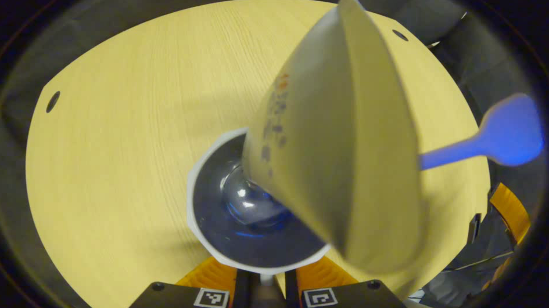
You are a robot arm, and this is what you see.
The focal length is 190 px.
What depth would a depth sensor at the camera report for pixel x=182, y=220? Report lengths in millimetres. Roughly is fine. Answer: Roughly 177 millimeters.
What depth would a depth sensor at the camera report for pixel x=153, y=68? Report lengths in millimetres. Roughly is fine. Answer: Roughly 221 millimeters.
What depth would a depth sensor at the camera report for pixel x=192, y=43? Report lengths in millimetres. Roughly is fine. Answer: Roughly 241 millimeters.
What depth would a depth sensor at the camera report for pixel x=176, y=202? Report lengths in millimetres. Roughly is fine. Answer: Roughly 181 millimeters.
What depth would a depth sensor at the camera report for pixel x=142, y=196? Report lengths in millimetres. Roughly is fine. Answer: Roughly 176 millimeters.
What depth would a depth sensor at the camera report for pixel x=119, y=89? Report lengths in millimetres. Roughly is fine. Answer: Roughly 206 millimeters.
